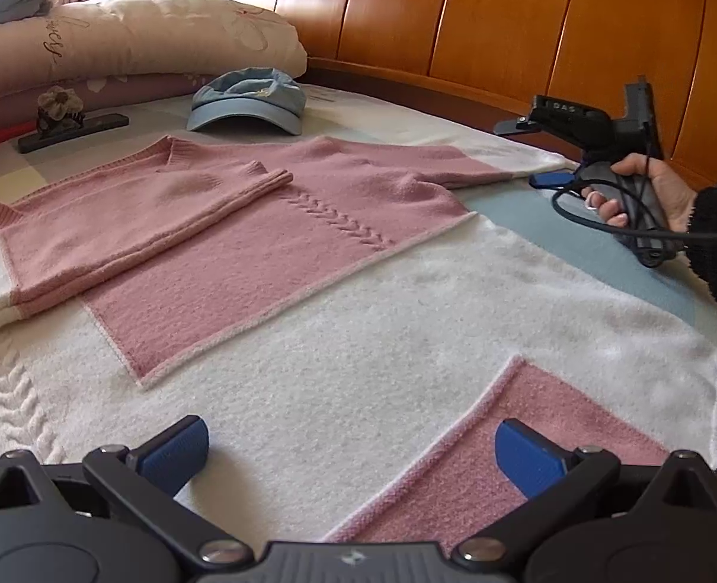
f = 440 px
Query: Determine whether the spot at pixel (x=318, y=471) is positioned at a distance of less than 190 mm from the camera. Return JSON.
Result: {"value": true}
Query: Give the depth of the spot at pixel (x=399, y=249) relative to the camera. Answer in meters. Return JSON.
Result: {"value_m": 0.278}
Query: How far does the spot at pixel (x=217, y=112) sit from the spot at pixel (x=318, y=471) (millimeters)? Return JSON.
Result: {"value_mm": 490}
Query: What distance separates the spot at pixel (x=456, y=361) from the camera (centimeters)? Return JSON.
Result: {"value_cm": 19.8}
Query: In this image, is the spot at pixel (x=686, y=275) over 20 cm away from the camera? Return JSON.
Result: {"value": true}
